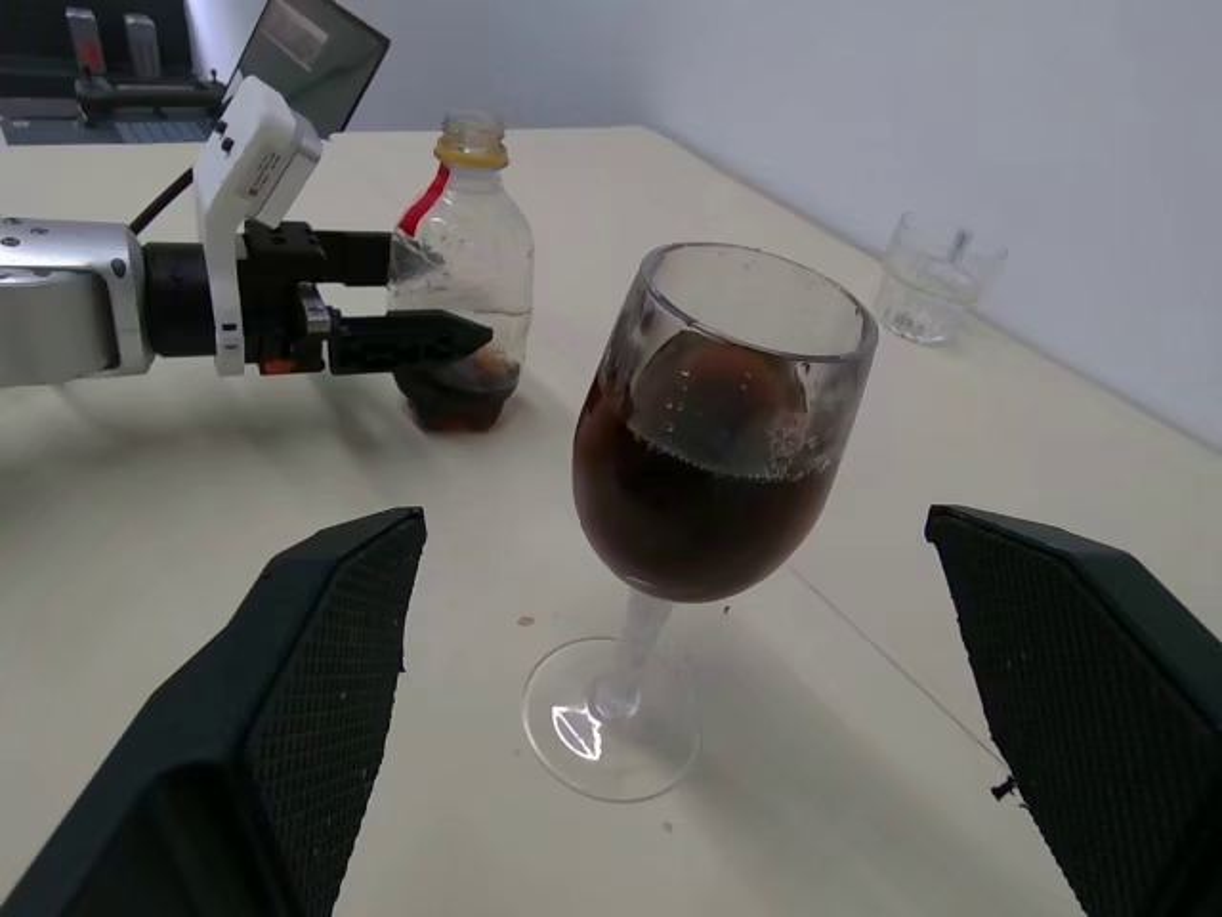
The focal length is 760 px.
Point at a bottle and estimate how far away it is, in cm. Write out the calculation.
Position in the image: (461, 243)
Endpoints: (460, 113), (460, 428)
Size in pixels = 428 − 113 = 315 px
True size ≈ 15.0 cm
Distance = focal length × true size / size in pixels = 760 × 15.0 / 315 = 36.2 cm
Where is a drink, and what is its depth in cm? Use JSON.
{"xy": [697, 501], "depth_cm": 17.7}
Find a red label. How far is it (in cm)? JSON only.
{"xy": [409, 224], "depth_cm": 34.0}
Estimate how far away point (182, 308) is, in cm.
30.3
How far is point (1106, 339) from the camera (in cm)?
59.1
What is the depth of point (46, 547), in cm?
29.1
